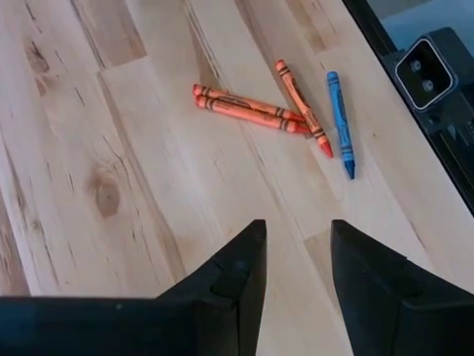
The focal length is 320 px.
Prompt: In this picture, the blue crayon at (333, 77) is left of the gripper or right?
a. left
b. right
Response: b

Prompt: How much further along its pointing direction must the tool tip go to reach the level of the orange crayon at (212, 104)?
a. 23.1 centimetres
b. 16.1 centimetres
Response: b

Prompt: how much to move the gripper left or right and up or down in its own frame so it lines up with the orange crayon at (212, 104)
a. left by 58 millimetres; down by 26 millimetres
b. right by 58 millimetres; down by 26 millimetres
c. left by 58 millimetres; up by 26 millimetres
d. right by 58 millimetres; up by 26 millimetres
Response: c

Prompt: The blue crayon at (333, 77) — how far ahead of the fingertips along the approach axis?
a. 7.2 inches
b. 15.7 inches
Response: a

